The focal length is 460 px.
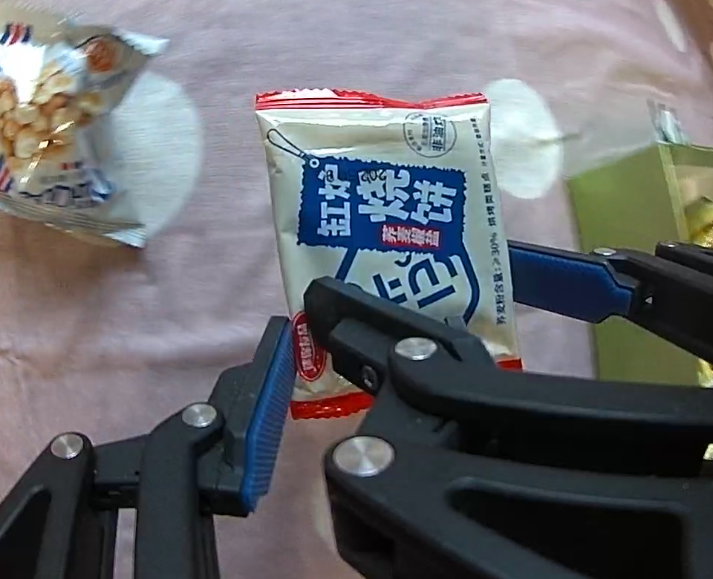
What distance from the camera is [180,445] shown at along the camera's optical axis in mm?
73

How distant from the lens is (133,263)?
15.1cm

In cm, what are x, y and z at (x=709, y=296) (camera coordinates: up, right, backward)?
(-0.5, 8.2, -8.3)

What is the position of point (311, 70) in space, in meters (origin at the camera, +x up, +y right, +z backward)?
(0.094, -0.020, -0.180)

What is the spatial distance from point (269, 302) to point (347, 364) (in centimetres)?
8.8

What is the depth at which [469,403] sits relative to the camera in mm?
60

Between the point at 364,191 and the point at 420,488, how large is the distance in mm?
87

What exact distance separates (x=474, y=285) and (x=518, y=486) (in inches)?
3.34

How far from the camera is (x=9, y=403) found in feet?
0.421

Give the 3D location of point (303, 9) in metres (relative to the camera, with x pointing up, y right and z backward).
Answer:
(0.127, -0.026, -0.179)

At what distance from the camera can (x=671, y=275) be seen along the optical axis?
0.310ft

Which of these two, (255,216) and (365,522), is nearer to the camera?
(365,522)

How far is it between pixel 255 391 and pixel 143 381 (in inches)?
3.39

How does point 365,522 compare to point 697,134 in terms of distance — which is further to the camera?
point 697,134

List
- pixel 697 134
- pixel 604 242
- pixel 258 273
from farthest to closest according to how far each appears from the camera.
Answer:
pixel 697 134 > pixel 604 242 > pixel 258 273

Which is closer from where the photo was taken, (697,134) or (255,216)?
(255,216)

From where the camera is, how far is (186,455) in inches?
2.80

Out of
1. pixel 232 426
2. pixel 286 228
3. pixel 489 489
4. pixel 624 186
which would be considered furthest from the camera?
pixel 624 186

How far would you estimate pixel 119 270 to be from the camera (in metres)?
0.149

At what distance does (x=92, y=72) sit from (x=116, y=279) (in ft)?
0.239

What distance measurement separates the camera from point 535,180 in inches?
8.98

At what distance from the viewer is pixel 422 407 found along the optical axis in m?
0.064
